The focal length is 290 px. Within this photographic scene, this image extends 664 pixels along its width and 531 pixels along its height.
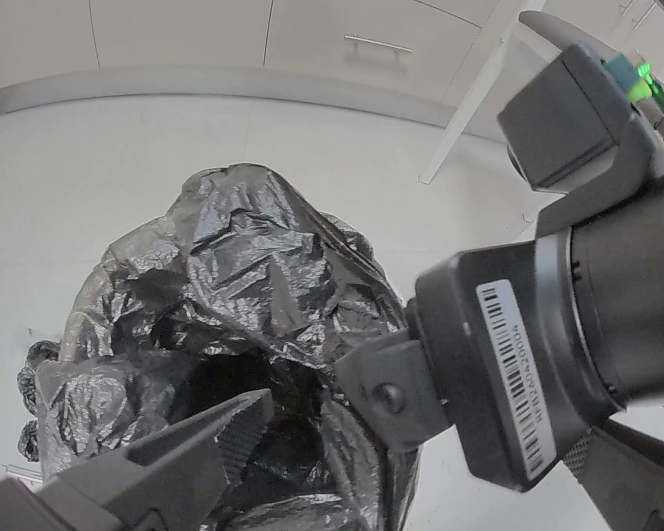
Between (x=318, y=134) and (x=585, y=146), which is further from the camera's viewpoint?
(x=318, y=134)

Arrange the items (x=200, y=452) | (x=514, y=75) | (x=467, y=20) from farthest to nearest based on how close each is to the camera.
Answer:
1. (x=514, y=75)
2. (x=467, y=20)
3. (x=200, y=452)

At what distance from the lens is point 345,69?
578 mm

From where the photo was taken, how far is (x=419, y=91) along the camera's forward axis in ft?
2.087

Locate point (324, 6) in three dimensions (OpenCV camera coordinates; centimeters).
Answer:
(-4.3, -50.5, 44.9)

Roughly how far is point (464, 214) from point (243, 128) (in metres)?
0.553

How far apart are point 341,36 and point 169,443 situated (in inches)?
27.10

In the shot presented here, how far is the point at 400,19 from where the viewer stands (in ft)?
1.548

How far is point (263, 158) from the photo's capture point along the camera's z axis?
58.5 centimetres

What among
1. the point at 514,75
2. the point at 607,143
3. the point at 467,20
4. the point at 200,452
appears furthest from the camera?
the point at 514,75

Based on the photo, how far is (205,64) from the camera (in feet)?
1.758

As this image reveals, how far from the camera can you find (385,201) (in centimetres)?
59.2

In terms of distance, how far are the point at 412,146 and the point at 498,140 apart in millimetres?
401

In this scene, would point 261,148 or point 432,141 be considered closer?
point 261,148

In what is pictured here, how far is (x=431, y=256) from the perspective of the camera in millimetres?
546

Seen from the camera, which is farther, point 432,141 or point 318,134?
point 432,141

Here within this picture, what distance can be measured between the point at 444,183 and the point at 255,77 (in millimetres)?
534

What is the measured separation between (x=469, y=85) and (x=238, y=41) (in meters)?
0.568

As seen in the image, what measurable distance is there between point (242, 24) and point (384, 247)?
0.534 m

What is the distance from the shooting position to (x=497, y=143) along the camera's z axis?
84.8 cm

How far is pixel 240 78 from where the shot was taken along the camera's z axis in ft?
2.021

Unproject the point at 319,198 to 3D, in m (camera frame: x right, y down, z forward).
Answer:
(-0.026, -0.131, 0.562)

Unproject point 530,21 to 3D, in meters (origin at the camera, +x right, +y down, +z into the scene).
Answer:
(0.246, -0.333, 0.245)
